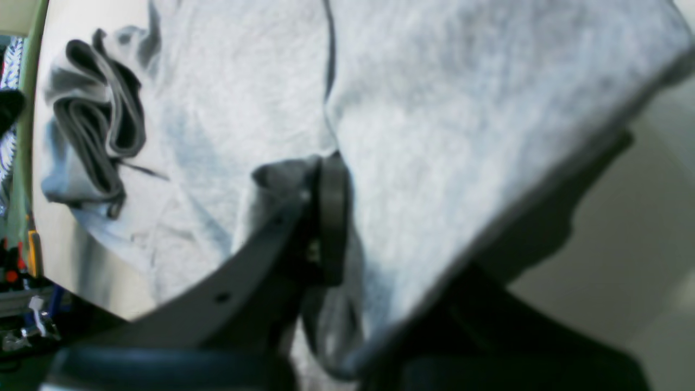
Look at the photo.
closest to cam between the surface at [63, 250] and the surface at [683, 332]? surface at [683, 332]
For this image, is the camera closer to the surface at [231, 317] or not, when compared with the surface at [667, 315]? yes
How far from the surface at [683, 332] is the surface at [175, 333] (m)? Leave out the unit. 0.117
